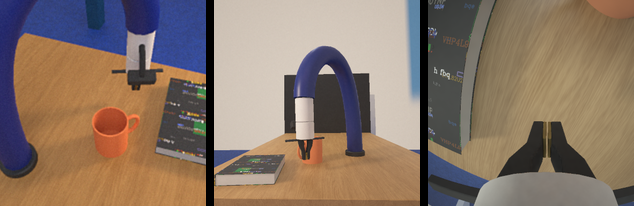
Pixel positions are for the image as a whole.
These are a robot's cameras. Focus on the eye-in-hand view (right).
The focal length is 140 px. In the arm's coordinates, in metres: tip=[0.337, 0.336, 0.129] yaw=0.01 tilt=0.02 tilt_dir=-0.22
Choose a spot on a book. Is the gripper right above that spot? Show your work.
Book: at (445, 67)
Where the gripper would land: (546, 107)
Error right in the image ≈ -0.095 m
Error up in the image ≈ 0.053 m
Image right, in the arm's axes = (cos(yaw), sin(yaw)) = (cos(0.01), sin(0.01)) = (1.000, 0.010)
Image up, in the arm's axes = (-sin(yaw), cos(yaw)) = (-0.010, 1.000)
Move = error right × image right + error up × image up = -0.095 × (1.000, 0.010) + 0.053 × (-0.010, 1.000) = (-0.096, 0.052) m
Goal = tip + move = (0.337, 0.336) + (-0.096, 0.052) = (0.241, 0.388) m
Distance to move = √((-0.096)² + 0.052²) = 0.109 m
Lined up (within 0.02 m)? 0.109 ≥ 0.02, so no
